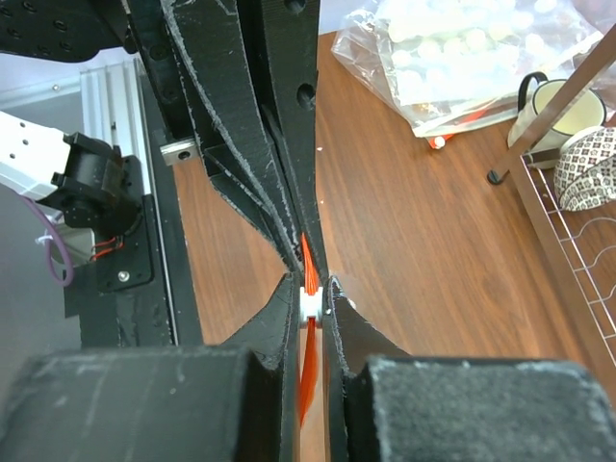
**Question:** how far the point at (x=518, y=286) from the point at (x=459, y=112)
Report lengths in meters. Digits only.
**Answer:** 0.261

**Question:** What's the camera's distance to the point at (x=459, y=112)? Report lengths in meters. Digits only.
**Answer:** 0.551

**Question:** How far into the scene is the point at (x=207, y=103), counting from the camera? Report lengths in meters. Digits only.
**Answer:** 0.134

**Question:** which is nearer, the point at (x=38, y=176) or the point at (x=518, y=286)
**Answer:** point at (x=38, y=176)

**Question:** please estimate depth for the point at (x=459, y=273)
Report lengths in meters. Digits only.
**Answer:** 0.485

